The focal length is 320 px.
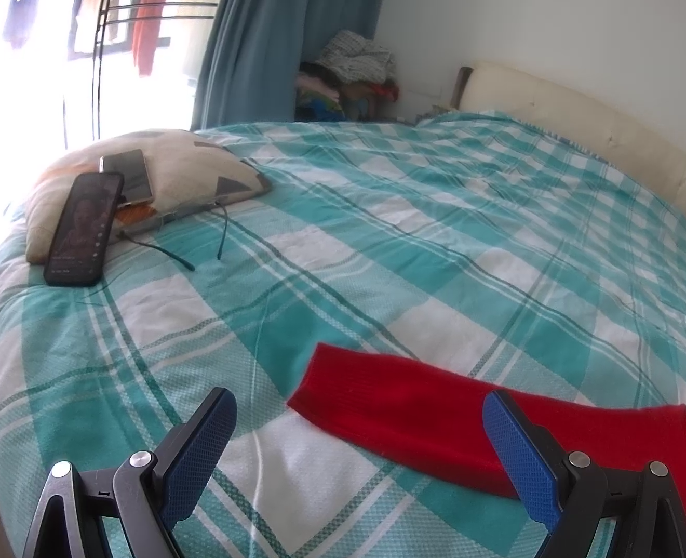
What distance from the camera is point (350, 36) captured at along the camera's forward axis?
174.4 cm

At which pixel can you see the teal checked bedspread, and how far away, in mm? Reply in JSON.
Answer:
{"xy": [362, 269], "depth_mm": 330}

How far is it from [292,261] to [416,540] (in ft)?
0.883

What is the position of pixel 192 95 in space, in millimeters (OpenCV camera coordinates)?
(-841, -1030, 1433)

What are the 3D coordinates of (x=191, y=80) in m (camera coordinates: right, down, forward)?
(-1.170, -1.534, 1.921)

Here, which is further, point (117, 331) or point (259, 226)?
point (259, 226)

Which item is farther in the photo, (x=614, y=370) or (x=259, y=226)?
(x=259, y=226)

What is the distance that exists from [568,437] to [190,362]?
292mm

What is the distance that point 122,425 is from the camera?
0.480 feet

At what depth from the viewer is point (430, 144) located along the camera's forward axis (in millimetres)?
1087

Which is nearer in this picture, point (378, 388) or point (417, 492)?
point (417, 492)

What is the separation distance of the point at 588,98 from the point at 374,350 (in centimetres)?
173.4

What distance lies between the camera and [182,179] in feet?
1.316

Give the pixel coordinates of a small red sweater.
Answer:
(596, 451)

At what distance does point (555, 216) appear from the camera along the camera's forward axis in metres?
0.670

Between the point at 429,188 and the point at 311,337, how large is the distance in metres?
0.462

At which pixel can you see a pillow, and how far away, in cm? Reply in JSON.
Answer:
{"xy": [175, 175], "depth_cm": 40.0}

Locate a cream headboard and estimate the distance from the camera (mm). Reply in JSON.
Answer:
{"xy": [596, 129], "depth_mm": 1043}

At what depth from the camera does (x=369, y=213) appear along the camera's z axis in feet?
1.467

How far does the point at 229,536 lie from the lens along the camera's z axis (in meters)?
0.112

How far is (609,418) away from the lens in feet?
0.619
